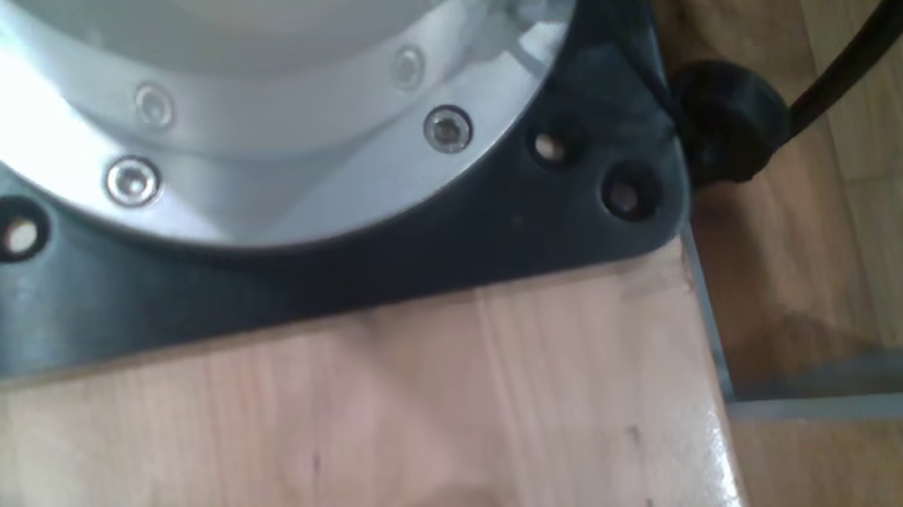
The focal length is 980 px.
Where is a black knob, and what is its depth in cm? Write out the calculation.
Pixel: (729, 117)
Endpoints: (721, 61), (748, 179)
Span in pixels = √((748 - 721)² + (179 - 61)²) = 121 px
Real span ≈ 2.5 cm
Distance from the camera = focal length · real span / span in pixels = 980 · 2.5 / 121 = 20.2 cm
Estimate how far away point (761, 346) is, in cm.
103.8
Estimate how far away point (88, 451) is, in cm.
17.4
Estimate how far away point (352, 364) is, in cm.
18.3
